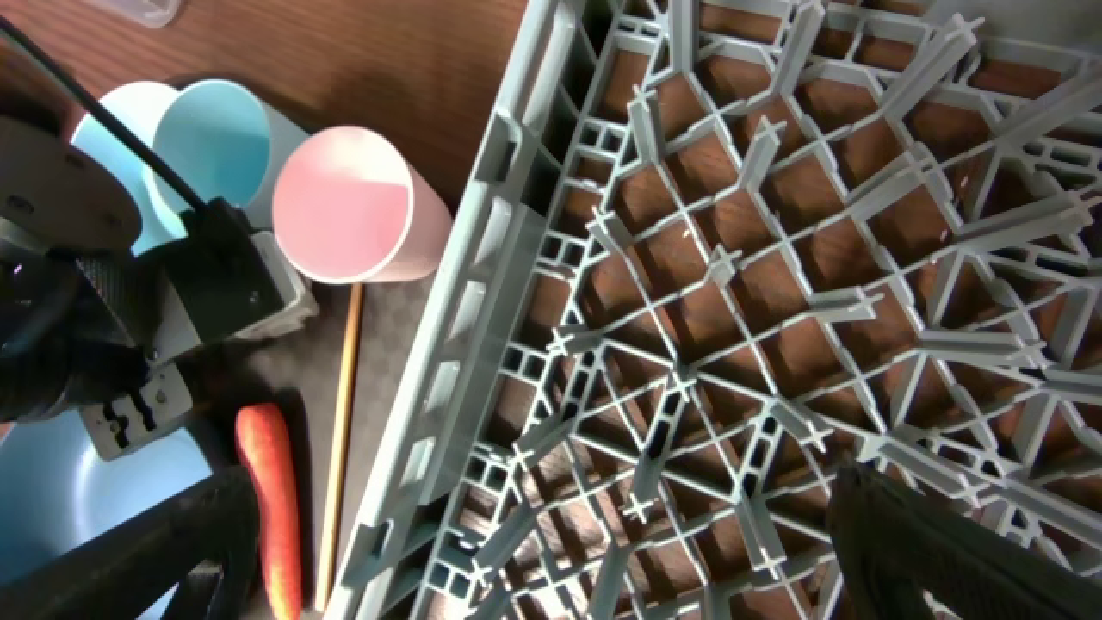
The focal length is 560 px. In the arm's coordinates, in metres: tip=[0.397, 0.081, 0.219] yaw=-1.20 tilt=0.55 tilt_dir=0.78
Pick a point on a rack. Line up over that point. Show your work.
Rack: at (724, 310)
Spot straight below the gripper: (640, 398)
Error right in the picture ≈ 0.044 m
Error up in the picture ≈ 0.048 m
Picture right, in the arm's axes = (cos(yaw), sin(yaw)) = (cos(-1.20), sin(-1.20)) = (0.362, -0.932)
Picture up, in the arm's axes = (-sin(yaw), cos(yaw)) = (0.932, 0.362)
Move = error right × picture right + error up × picture up = 0.044 × (0.362, -0.932) + 0.048 × (0.932, 0.362) = (0.061, -0.024) m
New position = tip + move = (0.397, 0.081) + (0.061, -0.024) = (0.458, 0.057) m
Distance to move = √(0.061² + (-0.024)²) = 0.066 m
Lined up before the move (within 0.02 m)? 0.066 ≥ 0.02, so no
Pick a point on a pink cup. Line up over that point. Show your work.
Pink cup: at (353, 204)
Spot straight below the gripper: (640, 398)
Error right in the picture ≈ -0.155 m
Error up in the picture ≈ 0.106 m
Picture right, in the arm's axes = (cos(yaw), sin(yaw)) = (cos(-1.20), sin(-1.20)) = (0.362, -0.932)
Picture up, in the arm's axes = (-sin(yaw), cos(yaw)) = (0.932, 0.362)
Move = error right × picture right + error up × picture up = -0.155 × (0.362, -0.932) + 0.106 × (0.932, 0.362) = (0.043, 0.183) m
New position = tip + move = (0.397, 0.081) + (0.043, 0.183) = (0.440, 0.264) m
Distance to move = √(0.043² + 0.183²) = 0.188 m
Lined up before the move (within 0.02 m)? 0.188 ≥ 0.02, so no
